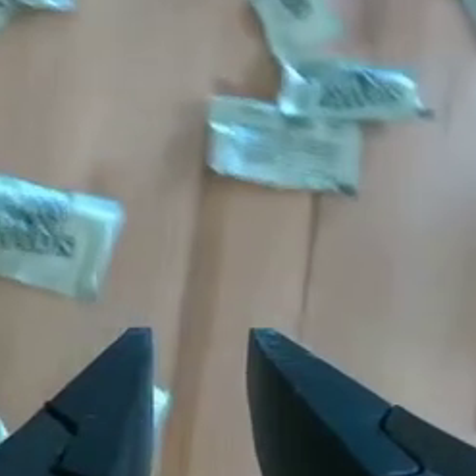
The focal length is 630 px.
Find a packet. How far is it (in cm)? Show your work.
Location: (16, 226)
Endpoints: (0, 274), (26, 182)
Apparent size = √((26 − 0)² + (274 − 182)²) = 96 px
Physical size ≈ 3.0 cm
Depth = focal length × physical size ÷ apparent size = 630 × 3.0 ÷ 96 = 19.7 cm
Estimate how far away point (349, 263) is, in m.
0.229
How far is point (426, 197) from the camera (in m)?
0.242
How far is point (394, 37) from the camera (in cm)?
24.6
